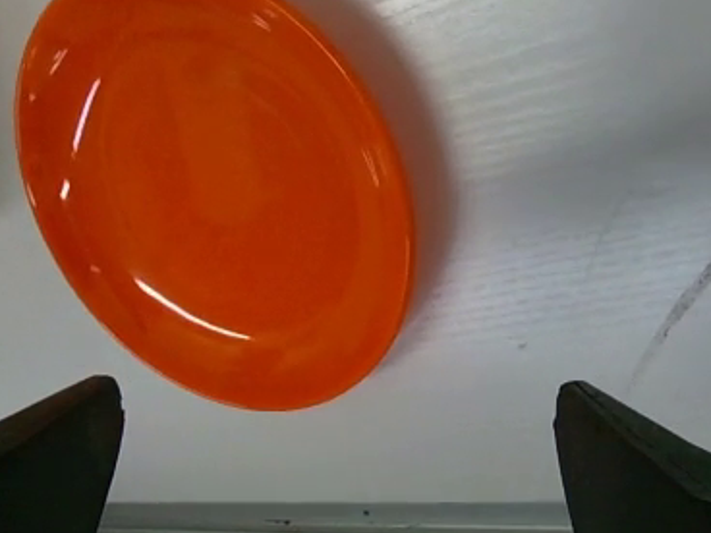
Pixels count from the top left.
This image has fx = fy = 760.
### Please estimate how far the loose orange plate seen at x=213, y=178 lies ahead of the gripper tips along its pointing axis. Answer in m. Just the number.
0.104

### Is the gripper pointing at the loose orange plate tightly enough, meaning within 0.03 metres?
no

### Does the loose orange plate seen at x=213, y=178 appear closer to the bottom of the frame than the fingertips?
no

